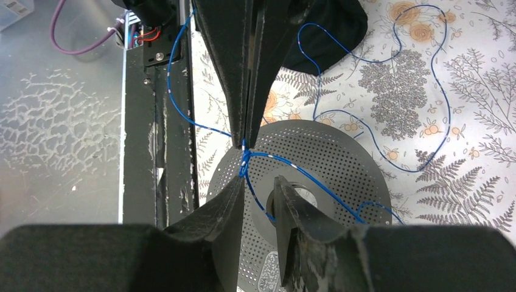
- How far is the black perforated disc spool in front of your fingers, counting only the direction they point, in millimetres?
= 114
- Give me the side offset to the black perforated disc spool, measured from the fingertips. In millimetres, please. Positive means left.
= -55
